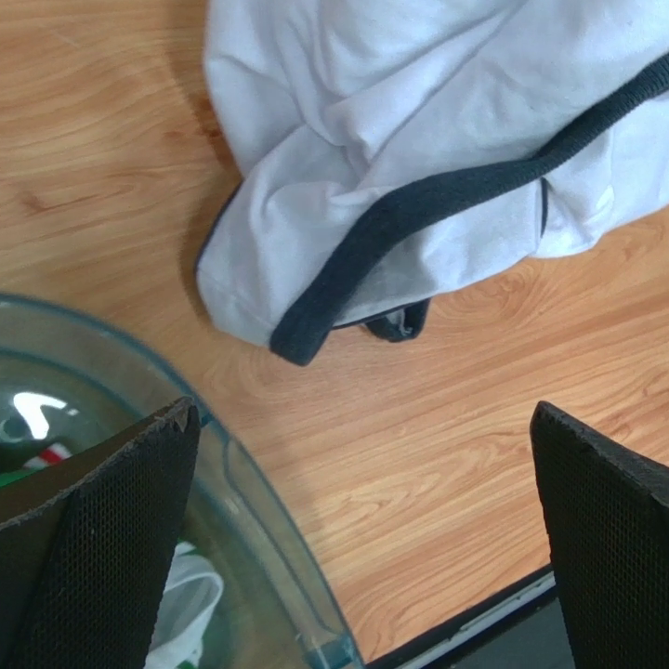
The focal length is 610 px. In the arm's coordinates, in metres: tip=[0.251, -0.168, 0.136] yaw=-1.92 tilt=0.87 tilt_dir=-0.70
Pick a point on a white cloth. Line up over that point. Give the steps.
White cloth: at (376, 94)
Going straight down, the gripper lands at: (254, 361)
Error right in the image ≈ 0.023 m
Error up in the image ≈ 0.095 m
Image right, in the arm's axes = (cos(yaw), sin(yaw)) = (cos(-1.92), sin(-1.92)) = (-0.342, -0.940)
Image up, in the arm's axes = (-sin(yaw), cos(yaw)) = (0.940, -0.342)
Move = error right * image right + error up * image up = 0.023 * (-0.342, -0.940) + 0.095 * (0.940, -0.342) = (0.081, -0.054) m
New position = tip + move = (0.251, -0.168) + (0.081, -0.054) = (0.332, -0.222) m
Length of the move = sqrt(0.081^2 + (-0.054)^2) = 0.097 m
Lined up before the move (within 0.02 m)? 0.097 >= 0.02, so no
